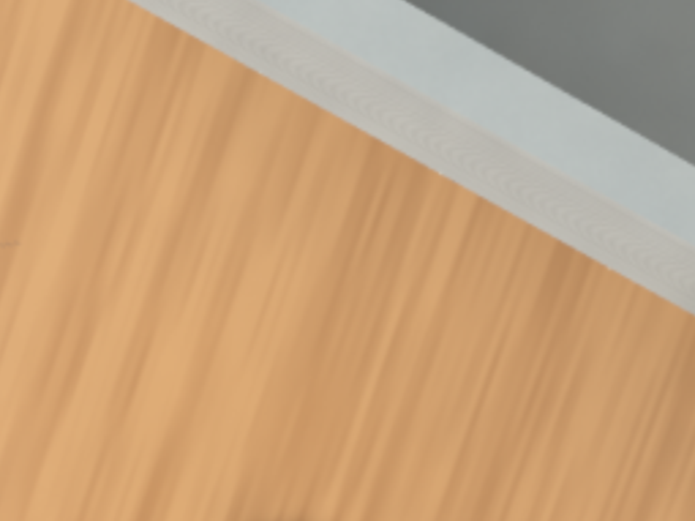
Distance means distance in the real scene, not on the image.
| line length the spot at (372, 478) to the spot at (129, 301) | 0.04 m. |
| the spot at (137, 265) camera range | 0.18 m. |
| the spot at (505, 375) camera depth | 0.19 m. |
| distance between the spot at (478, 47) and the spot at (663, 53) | 0.06 m. |
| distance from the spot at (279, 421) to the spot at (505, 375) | 0.03 m. |
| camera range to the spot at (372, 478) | 0.19 m. |
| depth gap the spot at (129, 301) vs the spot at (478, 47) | 0.05 m. |
